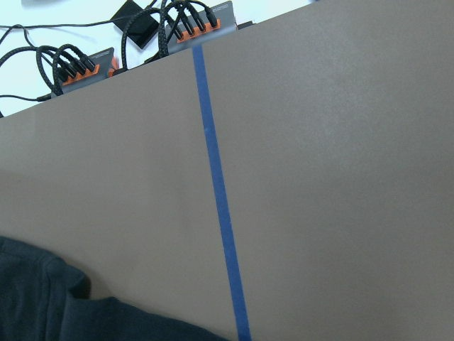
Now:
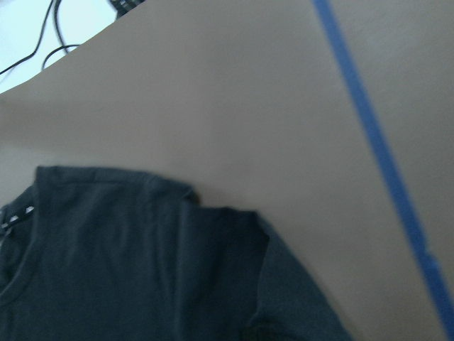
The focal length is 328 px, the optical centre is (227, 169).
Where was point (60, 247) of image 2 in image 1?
out of view
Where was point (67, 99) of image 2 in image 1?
out of view
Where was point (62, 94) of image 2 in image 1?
out of view
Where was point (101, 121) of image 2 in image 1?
out of view
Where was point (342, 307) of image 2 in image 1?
out of view
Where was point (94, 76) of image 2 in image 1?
out of view
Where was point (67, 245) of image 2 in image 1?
out of view
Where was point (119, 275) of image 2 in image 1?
out of view
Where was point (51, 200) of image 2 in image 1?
out of view
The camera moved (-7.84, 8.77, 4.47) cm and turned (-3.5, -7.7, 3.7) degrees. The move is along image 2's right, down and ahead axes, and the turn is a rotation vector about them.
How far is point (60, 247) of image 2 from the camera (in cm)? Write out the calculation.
In image 1: out of view, so can't triangulate
Estimated depth ~ 32.4 cm
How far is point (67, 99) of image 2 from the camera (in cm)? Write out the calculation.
In image 1: out of view, so can't triangulate
Estimated depth ~ 35.0 cm
